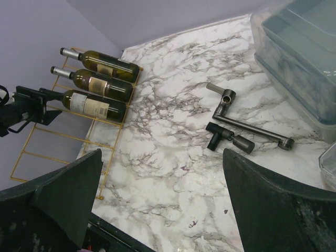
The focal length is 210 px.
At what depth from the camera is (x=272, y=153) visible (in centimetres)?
43.0

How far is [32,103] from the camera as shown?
1.949 ft

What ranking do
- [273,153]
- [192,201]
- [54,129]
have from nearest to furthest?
[273,153] < [192,201] < [54,129]

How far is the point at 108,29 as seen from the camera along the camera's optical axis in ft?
3.016

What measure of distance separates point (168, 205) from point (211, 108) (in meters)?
0.282

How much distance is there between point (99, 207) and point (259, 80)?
0.604 meters

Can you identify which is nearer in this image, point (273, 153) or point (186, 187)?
point (273, 153)

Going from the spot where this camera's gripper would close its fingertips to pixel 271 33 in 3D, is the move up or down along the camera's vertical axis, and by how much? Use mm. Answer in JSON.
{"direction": "up", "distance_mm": 159}

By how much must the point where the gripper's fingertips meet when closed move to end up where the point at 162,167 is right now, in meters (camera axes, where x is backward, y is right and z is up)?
(-0.429, -0.014, -0.093)

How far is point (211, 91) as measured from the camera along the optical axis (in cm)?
58.9

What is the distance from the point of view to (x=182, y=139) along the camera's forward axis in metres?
0.577

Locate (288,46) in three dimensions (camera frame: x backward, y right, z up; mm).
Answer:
(-277, 163, 110)

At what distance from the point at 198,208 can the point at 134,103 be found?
45.3 cm

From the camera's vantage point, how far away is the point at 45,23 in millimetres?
764

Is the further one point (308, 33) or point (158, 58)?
point (158, 58)

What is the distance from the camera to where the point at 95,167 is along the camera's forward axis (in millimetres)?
137

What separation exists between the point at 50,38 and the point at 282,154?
874mm

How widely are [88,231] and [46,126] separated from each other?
1.374 feet

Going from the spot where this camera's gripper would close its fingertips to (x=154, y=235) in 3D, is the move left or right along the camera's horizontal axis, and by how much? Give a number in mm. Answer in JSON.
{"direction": "left", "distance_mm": 33}

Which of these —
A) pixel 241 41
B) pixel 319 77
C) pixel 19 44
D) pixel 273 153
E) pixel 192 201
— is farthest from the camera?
pixel 19 44

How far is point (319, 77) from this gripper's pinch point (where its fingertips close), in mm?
227

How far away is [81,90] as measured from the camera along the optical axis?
823 millimetres

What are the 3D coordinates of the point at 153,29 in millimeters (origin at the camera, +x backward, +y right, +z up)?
(-837, -68, 402)

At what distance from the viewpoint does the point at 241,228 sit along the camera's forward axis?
113mm

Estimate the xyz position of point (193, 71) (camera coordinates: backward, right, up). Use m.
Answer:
(-0.665, 0.077, 0.182)

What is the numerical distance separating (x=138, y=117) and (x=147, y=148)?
13.7 centimetres
